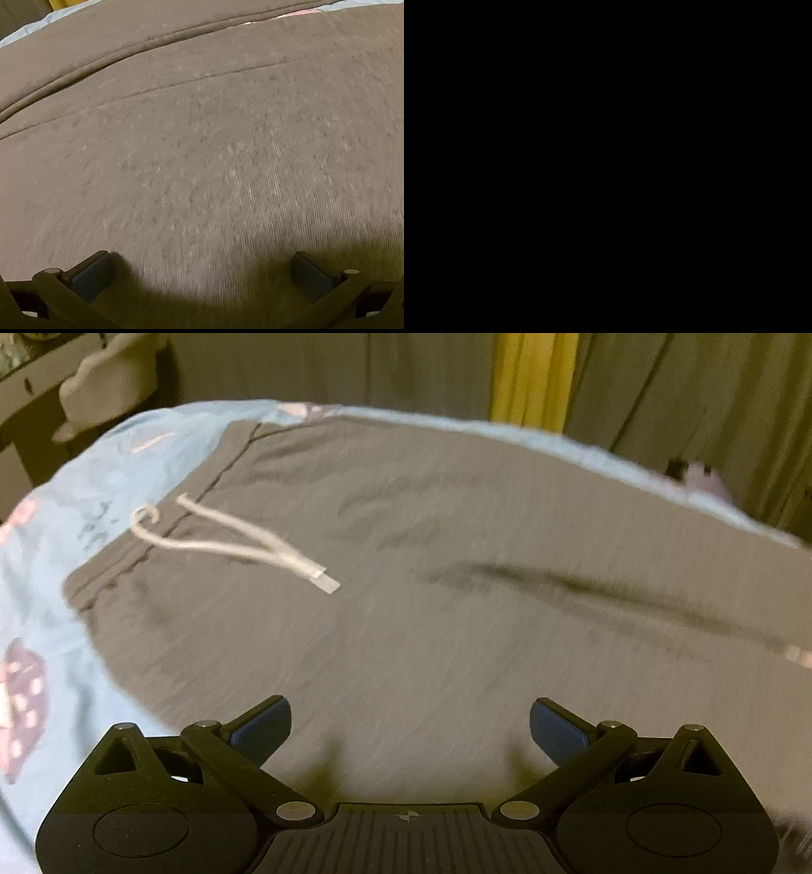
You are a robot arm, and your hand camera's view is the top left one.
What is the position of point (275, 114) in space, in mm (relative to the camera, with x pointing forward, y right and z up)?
(181, 48, 33)

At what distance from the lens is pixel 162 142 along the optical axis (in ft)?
0.60

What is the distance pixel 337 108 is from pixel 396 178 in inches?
2.42

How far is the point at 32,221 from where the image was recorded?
0.17m

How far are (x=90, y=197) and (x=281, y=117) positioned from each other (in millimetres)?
133

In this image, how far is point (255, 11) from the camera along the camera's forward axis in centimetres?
25.0

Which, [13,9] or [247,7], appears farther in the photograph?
[13,9]

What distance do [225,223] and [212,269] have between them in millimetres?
25

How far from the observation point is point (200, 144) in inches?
7.05

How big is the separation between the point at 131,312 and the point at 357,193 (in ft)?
0.45

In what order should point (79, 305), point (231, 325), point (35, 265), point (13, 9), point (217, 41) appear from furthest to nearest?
point (13, 9) > point (217, 41) > point (35, 265) > point (231, 325) > point (79, 305)

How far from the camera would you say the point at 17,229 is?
0.17m

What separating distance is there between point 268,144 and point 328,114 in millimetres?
47

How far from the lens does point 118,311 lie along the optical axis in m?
0.13

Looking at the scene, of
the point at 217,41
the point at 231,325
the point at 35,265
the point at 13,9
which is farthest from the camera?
the point at 13,9

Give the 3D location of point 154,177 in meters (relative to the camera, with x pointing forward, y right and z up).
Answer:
(0.170, -0.029, -0.008)

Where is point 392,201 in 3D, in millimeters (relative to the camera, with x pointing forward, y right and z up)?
(130, 104, -18)

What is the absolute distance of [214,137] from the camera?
0.591 feet

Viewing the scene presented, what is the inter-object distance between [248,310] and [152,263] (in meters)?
0.06

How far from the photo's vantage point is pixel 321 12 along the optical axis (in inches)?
9.03

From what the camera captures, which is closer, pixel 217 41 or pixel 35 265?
pixel 35 265

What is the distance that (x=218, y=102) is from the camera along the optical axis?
196mm

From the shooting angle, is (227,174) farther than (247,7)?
No
